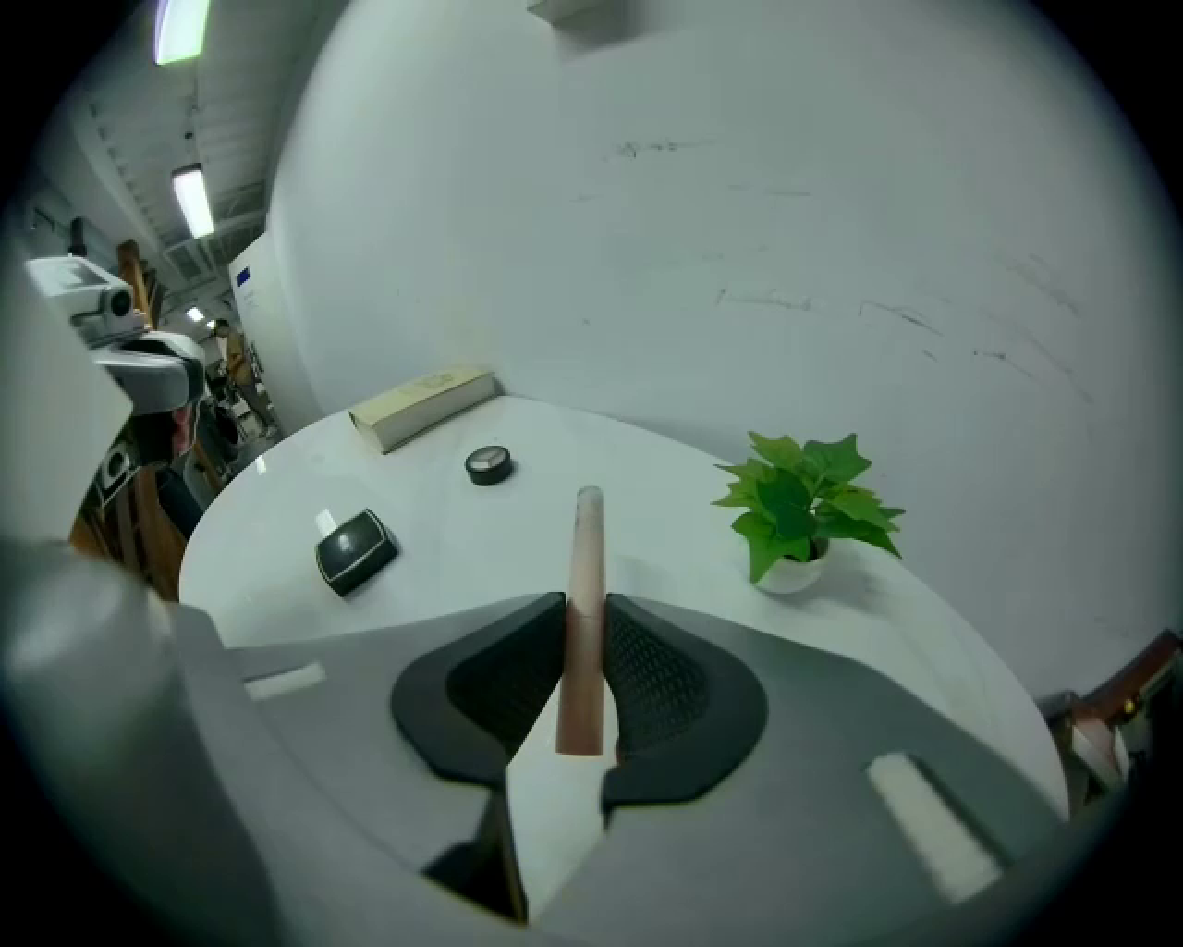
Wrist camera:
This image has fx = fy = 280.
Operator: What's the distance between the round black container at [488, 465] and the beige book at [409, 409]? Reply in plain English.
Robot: ~0.190 m
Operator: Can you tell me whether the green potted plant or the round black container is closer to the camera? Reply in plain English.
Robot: The green potted plant is nearer the lens.
